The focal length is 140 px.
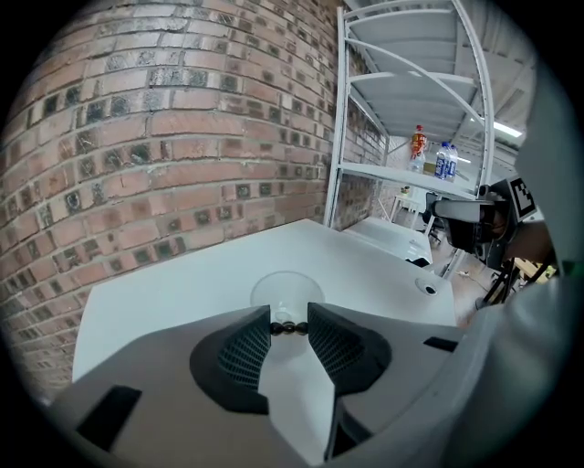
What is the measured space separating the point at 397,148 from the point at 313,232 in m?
1.490

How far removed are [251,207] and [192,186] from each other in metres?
0.189

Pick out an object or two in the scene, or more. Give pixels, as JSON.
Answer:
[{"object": "clear round cup", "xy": [287, 290]}, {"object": "dark beaded spoon handle", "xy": [289, 326]}]

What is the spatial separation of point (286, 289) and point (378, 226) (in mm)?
1204

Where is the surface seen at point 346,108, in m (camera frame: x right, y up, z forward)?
(0.242, 0.553, 0.467)

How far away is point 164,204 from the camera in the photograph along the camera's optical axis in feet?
0.846

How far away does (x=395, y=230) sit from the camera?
1.015 metres

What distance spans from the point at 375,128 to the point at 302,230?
110.5 cm

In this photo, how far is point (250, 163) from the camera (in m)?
0.375

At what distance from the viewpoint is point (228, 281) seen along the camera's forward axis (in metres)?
0.273

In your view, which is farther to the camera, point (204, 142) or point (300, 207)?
point (300, 207)

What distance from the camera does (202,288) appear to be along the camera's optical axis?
0.244 metres

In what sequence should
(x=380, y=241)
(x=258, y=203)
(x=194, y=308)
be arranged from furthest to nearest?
(x=380, y=241), (x=258, y=203), (x=194, y=308)

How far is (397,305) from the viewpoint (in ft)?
0.736

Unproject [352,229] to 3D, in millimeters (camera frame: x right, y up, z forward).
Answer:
(452, 18, 979)

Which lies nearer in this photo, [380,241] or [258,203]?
[258,203]

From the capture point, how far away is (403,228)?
42.28 inches

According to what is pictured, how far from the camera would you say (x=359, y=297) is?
0.825ft
